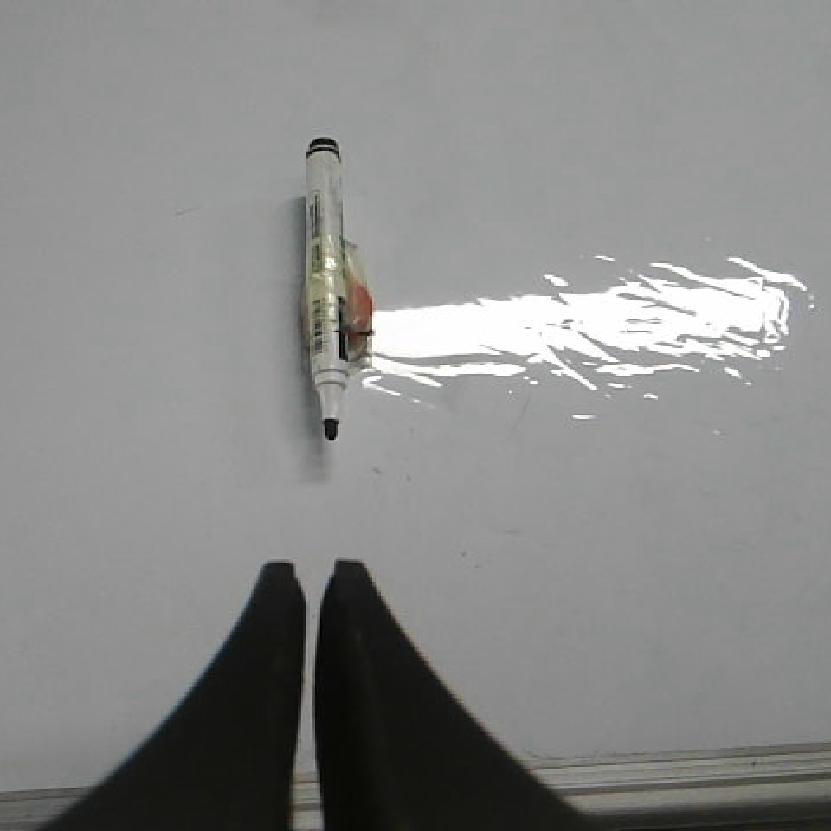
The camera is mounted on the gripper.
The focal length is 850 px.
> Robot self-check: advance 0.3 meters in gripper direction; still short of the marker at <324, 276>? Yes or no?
no
